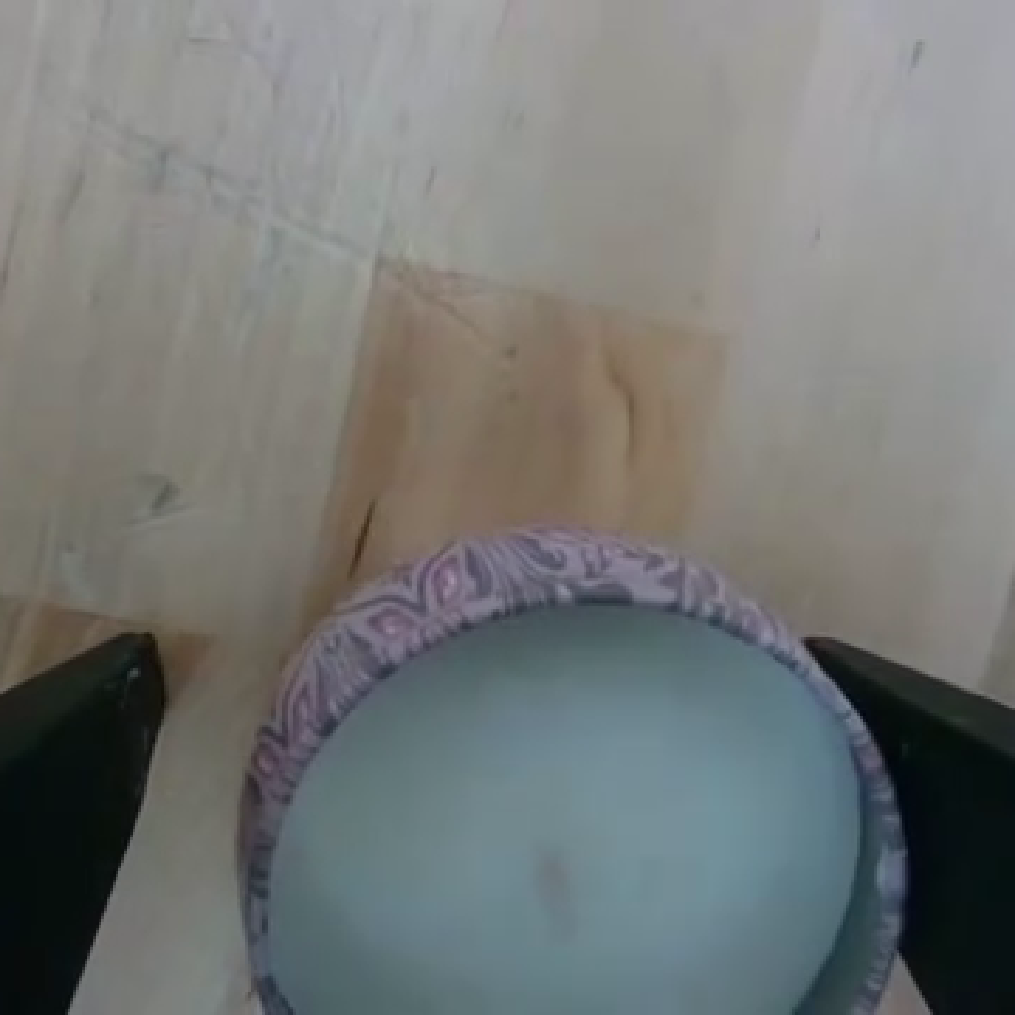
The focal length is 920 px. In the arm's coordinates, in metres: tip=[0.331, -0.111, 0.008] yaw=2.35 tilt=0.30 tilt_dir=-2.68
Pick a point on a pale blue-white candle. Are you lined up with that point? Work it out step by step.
Pale blue-white candle: at (562, 830)
Where the gripper would land: (483, 676)
Gap right in the image ~ 0.003 m
Gap up in the image ~ -0.008 m
Image right, in the arm's axes = (cos(yaw), sin(yaw)) = (cos(2.35), sin(2.35)) = (-0.703, 0.711)
Image up, in the arm's axes = (-sin(yaw), cos(yaw)) = (-0.711, -0.703)
Move = gap right * image right + gap up * image up = 0.003 * (-0.703, 0.711) + (-0.008) * (-0.711, -0.703) = (0.004, 0.008) m
Goal = tip + move = (0.331, -0.111) + (0.004, 0.008) = (0.335, -0.103) m
Length of the move = sqrt(0.004**2 + 0.008**2) = 0.009 m
Lined up (within 0.02 m)? 0.009 < 0.02, so yes
